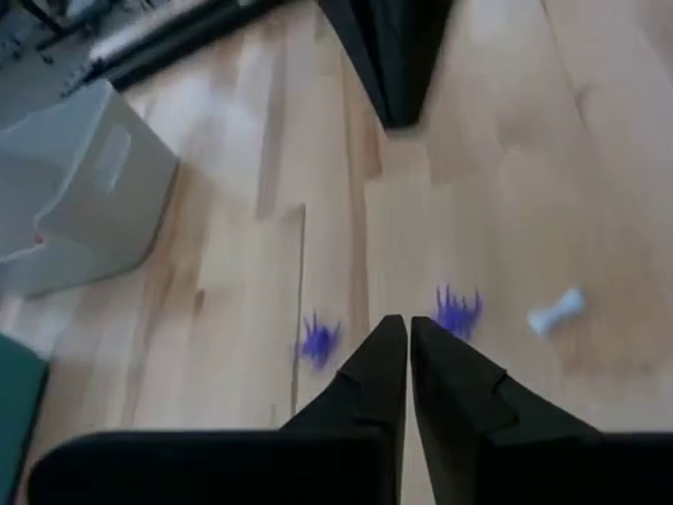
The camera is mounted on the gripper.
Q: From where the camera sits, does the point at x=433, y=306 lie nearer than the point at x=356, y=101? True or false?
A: true
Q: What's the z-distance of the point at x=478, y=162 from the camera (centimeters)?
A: 25.6 centimeters
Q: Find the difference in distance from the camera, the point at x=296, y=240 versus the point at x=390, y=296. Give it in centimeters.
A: 5.6 centimeters
